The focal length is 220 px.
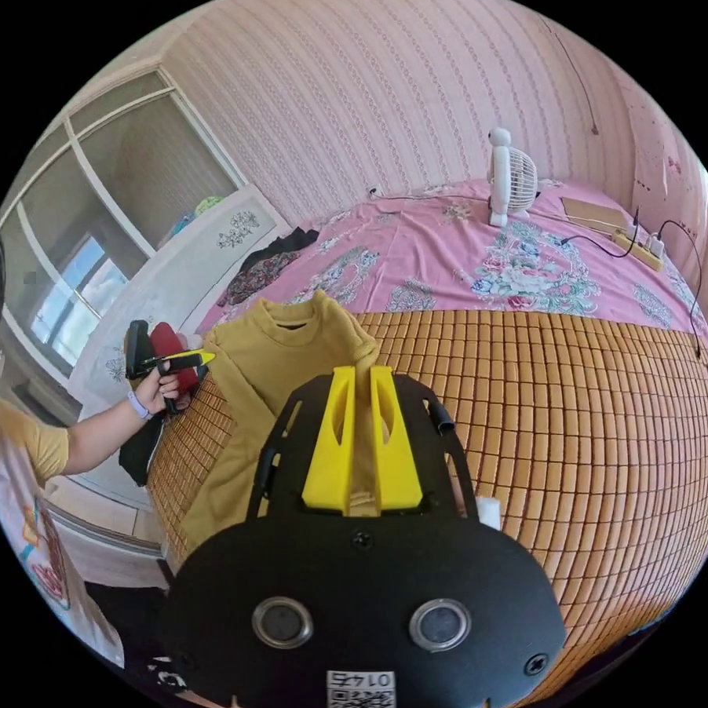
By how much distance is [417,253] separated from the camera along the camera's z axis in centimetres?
61.6

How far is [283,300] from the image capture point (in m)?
0.820

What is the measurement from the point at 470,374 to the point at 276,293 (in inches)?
32.06

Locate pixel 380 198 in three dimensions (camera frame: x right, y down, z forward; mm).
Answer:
(146, -907, 1097)

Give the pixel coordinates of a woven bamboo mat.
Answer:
[582,421]

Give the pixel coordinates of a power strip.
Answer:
(638, 246)

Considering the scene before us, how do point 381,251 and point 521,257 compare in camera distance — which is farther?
point 381,251

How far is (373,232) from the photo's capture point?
838mm

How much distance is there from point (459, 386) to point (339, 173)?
151.3 cm

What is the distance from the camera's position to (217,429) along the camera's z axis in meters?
0.544

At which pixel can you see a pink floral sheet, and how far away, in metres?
(457,250), 0.548 metres

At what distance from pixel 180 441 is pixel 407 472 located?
0.888m

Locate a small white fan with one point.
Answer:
(511, 176)

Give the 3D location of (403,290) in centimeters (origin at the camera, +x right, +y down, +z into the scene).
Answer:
(12.8, -16.4, 54.4)

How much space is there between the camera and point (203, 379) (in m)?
0.756

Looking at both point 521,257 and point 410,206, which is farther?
point 410,206

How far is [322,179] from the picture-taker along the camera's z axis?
1.230m

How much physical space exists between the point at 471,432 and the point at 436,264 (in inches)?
17.74

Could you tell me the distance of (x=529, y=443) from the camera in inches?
9.26

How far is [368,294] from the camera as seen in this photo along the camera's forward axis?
59.6 cm

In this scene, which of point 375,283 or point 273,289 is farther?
point 273,289
